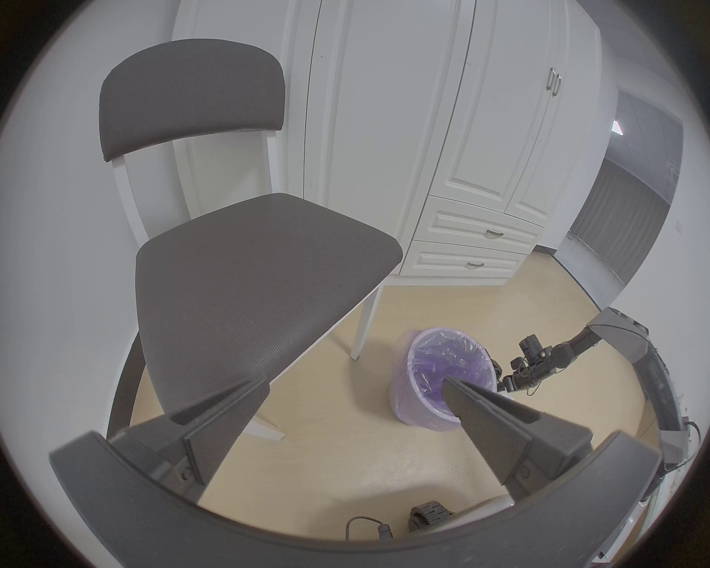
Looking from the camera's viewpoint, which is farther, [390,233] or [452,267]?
[452,267]

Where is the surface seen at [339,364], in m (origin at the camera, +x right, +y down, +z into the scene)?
(-0.046, 0.259, 0.592)

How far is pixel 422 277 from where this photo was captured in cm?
88.5

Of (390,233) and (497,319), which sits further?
(497,319)

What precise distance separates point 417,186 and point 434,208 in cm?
11.1

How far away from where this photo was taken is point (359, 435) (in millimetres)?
441

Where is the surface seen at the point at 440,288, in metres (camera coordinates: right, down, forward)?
(0.455, 0.020, 0.942)

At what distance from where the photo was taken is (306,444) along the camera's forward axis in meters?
0.41

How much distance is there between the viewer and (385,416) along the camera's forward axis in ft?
1.60

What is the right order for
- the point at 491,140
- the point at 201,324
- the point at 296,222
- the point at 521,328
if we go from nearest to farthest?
the point at 201,324 → the point at 296,222 → the point at 491,140 → the point at 521,328

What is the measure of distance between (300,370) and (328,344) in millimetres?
132

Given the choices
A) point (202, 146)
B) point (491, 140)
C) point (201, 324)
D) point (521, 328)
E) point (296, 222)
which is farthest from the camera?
point (521, 328)

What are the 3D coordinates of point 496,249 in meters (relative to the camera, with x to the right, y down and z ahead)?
(0.695, -0.172, 0.791)

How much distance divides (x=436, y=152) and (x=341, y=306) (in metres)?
0.57

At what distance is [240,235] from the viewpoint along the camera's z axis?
27.6 centimetres

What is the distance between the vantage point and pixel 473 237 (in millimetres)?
728

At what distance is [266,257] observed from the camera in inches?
9.67

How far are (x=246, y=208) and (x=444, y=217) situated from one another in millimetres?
640

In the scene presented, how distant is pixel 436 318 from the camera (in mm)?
786

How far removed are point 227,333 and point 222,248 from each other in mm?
153

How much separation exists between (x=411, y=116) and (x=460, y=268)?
693 mm

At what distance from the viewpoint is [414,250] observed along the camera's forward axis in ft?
2.45
